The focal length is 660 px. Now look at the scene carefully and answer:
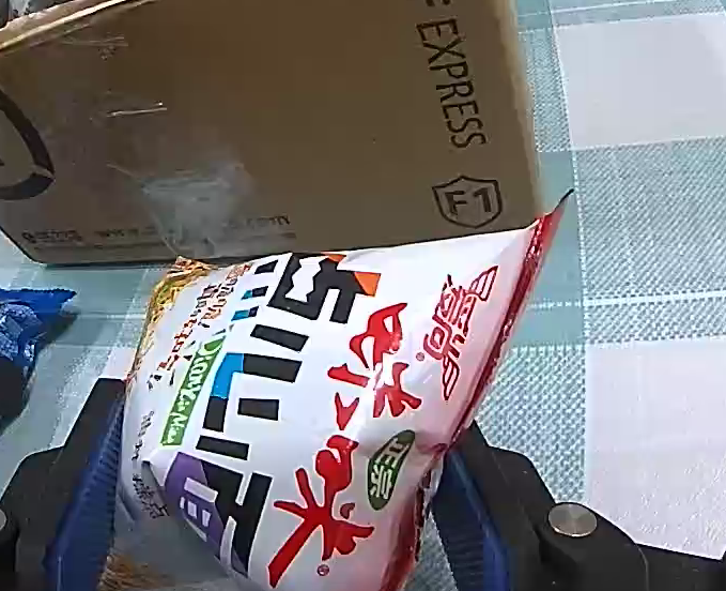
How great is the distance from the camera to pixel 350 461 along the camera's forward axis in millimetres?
94

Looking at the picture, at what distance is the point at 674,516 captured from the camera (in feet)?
0.51

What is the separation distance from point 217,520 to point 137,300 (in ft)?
0.61

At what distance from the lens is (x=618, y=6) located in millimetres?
287

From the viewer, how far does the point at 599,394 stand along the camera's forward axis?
183mm

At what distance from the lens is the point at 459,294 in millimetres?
105

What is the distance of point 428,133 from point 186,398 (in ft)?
0.37

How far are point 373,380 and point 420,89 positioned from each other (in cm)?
10.0

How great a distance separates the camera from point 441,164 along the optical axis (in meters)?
0.19

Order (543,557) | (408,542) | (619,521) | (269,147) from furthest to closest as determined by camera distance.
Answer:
(269,147) > (619,521) > (408,542) > (543,557)

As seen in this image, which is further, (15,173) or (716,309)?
(15,173)

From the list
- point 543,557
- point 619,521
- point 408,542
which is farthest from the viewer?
point 619,521

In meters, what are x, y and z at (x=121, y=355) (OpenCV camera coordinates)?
(-0.095, 0.025, 0.247)

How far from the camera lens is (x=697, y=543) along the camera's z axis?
14.8 cm

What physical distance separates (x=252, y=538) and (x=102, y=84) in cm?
15.0

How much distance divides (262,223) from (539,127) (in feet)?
0.39

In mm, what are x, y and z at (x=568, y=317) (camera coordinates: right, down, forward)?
(65, 8, 201)

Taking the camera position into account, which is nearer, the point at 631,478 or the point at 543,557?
the point at 543,557

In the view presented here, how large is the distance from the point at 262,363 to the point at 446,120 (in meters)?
0.10

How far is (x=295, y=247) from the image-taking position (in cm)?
24.1

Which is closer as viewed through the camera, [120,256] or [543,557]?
[543,557]

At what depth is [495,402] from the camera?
7.56 inches

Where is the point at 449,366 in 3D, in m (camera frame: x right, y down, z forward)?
(0.013, 0.011, 0.101)
